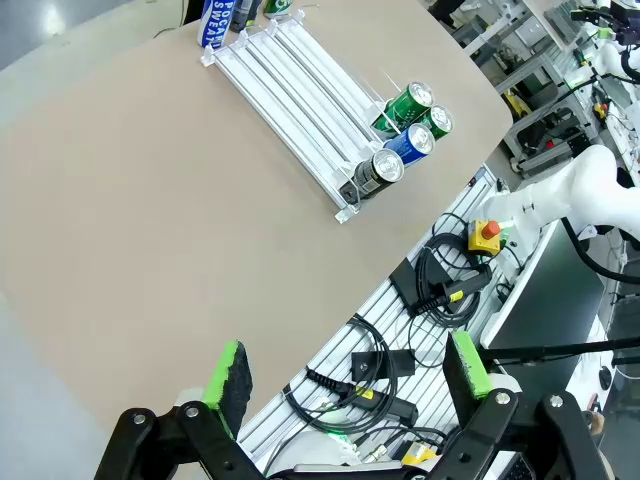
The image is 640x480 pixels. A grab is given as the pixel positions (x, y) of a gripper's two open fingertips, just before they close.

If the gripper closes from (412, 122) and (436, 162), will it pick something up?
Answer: No

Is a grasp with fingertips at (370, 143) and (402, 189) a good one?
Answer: Yes

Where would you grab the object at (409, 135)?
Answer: [[394, 127], [417, 170]]

